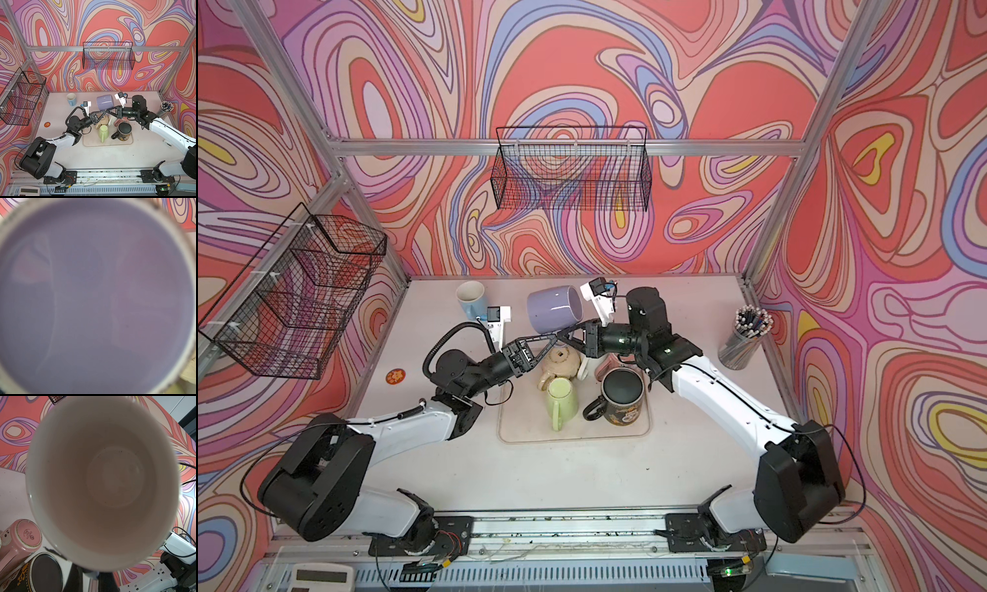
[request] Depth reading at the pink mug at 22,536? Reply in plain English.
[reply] Depth: 249 mm.
